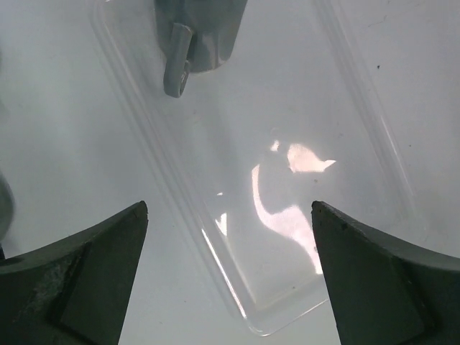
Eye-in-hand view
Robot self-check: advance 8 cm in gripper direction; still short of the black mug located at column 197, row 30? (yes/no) Yes.
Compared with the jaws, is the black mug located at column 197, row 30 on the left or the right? Easy: left.
